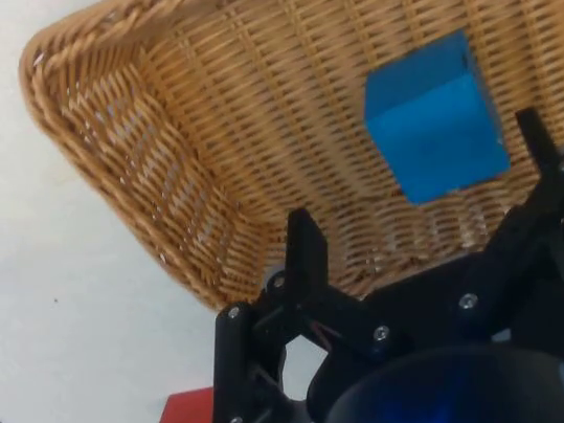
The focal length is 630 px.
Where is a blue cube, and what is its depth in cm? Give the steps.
Pixel: (436, 116)
Opposite edges: (406, 57), (459, 189)
Size in pixels = sqrt((459 - 406)^2 + (189 - 57)^2) = 142 px
Actual size ≈ 6.7 cm
Depth = focal length * actual size / size in pixels = 630 * 6.7 / 142 = 29.7 cm
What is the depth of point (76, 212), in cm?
41.2
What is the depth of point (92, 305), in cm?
47.0
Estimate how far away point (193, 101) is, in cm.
33.6
